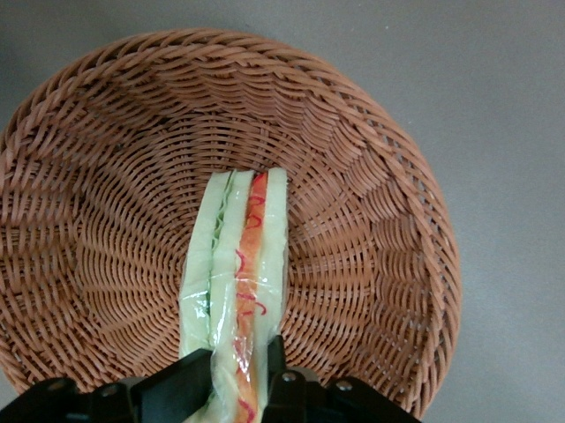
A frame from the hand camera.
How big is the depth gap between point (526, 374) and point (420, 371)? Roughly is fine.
Point (526, 374) sits 5 centimetres further back.
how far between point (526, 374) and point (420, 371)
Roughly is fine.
Somewhere around 11 centimetres.
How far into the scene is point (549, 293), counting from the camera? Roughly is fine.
It's 23 centimetres away.
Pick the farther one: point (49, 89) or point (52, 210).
Point (52, 210) is more distant.
